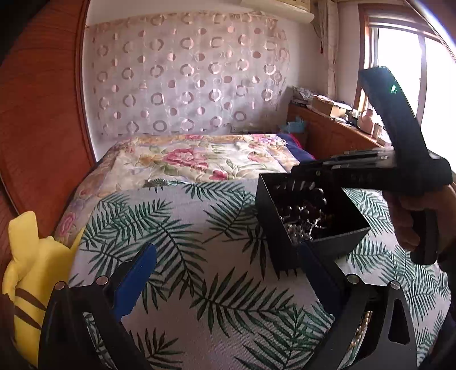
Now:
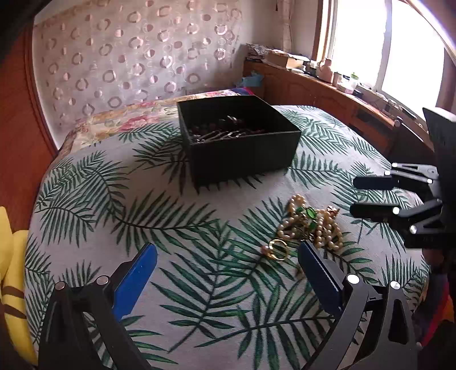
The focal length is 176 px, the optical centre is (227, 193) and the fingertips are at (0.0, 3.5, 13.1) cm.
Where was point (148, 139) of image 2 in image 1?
[220, 202]
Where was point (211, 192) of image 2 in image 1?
[289, 277]
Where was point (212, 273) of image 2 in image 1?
[288, 350]
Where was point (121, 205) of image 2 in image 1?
[200, 279]
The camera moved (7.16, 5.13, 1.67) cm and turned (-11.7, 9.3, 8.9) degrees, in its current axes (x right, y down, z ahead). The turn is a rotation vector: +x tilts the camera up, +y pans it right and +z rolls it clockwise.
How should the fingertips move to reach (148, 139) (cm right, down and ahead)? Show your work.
Same point in image 1: (220, 202)
Lens distortion: too large to triangulate
Estimated depth ≈ 26.0 cm
Right of the camera ≈ -13.1 cm
Down from the camera ≈ -9.0 cm
Offset = (right, down, depth) − fingertips = (-13.1, -9.0, 26.0) − (0.0, 3.5, 13.1) = (-13.1, -12.5, 12.9) cm
Between the fingers? no
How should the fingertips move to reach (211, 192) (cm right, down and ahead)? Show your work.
Same point in image 1: (289, 277)
Lens distortion: too large to triangulate
Estimated depth ≈ 19.2 cm
Right of the camera = (x − centre x) × depth ÷ focal length = (211 − 227) × 19.2 ÷ 176 = -1.7 cm
Down from the camera = (y − centre y) × depth ÷ focal length = (192 − 193) × 19.2 ÷ 176 = -0.1 cm
Offset = (right, down, depth) − fingertips = (-1.7, -0.1, 19.2) − (0.0, 3.5, 13.1) = (-1.7, -3.6, 6.1) cm
Between the fingers? no
